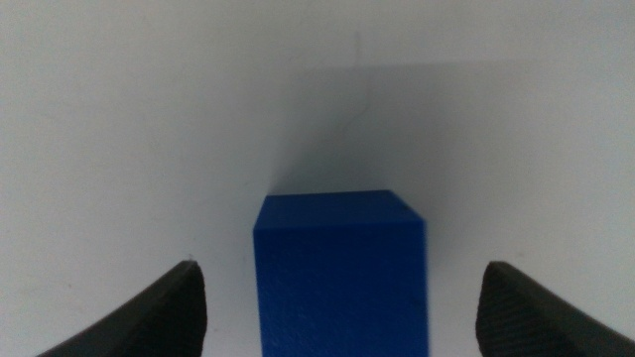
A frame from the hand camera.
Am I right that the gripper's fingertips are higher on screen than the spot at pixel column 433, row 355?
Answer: Yes.
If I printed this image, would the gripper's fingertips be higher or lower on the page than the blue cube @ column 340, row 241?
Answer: Lower.
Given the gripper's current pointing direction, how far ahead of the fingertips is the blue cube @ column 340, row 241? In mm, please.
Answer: Approximately 13 mm.
